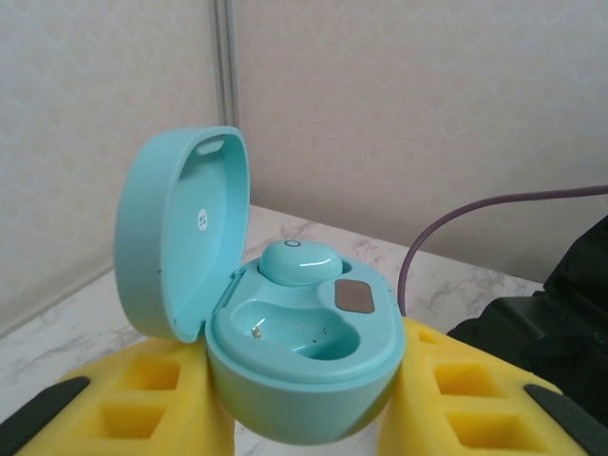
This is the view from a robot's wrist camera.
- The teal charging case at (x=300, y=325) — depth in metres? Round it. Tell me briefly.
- The depth is 0.08 m.
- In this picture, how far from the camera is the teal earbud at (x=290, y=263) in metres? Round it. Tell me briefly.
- Close to 0.09 m.
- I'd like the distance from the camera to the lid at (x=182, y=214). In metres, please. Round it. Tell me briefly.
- The lid at (x=182, y=214) sits about 0.08 m away.
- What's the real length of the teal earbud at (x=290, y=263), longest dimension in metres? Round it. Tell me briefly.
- Roughly 0.02 m.
